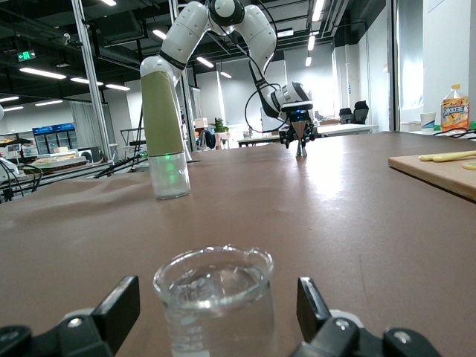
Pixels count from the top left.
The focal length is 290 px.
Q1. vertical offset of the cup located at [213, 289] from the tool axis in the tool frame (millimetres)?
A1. 15 millimetres down.

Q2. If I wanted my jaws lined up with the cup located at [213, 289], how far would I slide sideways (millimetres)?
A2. 6 millimetres left.

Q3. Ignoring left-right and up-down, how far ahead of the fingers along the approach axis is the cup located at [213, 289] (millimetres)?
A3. About 22 millimetres.

